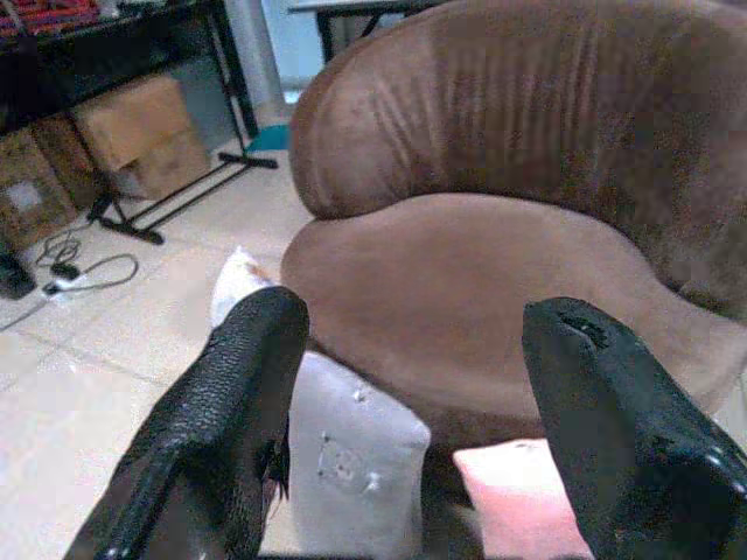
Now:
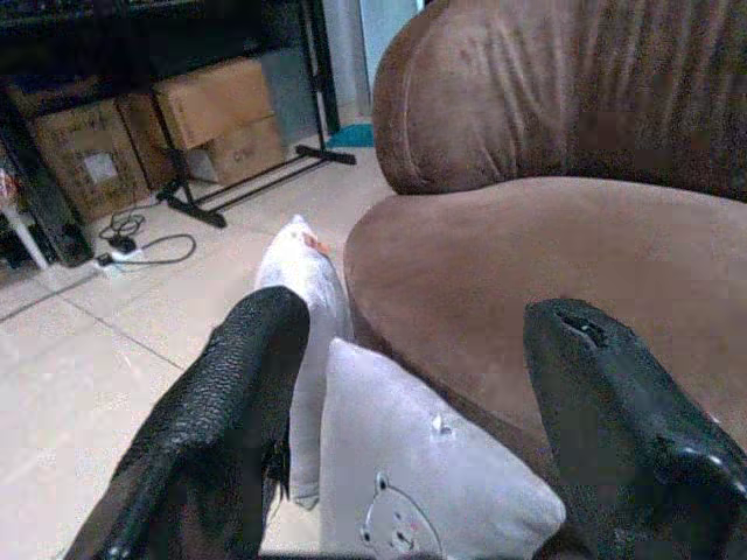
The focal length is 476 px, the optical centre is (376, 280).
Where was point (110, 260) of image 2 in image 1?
[56, 289]
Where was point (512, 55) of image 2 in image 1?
[392, 108]
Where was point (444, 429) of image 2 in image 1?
[361, 398]
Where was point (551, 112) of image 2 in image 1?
[427, 148]
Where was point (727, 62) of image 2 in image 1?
[539, 113]
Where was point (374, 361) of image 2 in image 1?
[313, 359]
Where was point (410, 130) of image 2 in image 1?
[321, 173]
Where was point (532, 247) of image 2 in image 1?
[414, 264]
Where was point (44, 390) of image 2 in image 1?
[24, 416]
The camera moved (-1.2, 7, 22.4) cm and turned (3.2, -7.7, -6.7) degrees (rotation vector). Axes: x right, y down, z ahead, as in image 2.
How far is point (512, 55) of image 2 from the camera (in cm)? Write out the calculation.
Match in image 1: (392, 108)
Lens distortion: small
Corrected for the turn = (392, 108) rotated by (-3.2, 7.7, 6.7) degrees = (474, 142)
Disparity in y = 142 − 55 = 87 px
Pixels from centre = 142 − 280 = -138 px
Depth = (focal length × move down − pixels from centre × move ahead) ÷ disparity = (476 × 7 − (-138) × 22.4) ÷ 87 = (3332 − (-3091.2)) ÷ 87 = 6423.2 ÷ 87 = 73.8 cm
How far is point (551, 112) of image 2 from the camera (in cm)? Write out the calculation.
Match in image 1: (427, 148)
Lens distortion: small
Corrected for the turn = (427, 148) rotated by (-3.2, 7.7, 6.7) degrees = (506, 184)
Disparity in y = 184 − 112 = 72 px
Pixels from centre = 184 − 280 = -96 px
Depth = (focal length × move down − pixels from centre × move ahead) ÷ disparity = (476 × 7 − (-96) × 22.4) ÷ 72 = (3332 − (-2150.4)) ÷ 72 = 5482.4 ÷ 72 = 76.1 cm
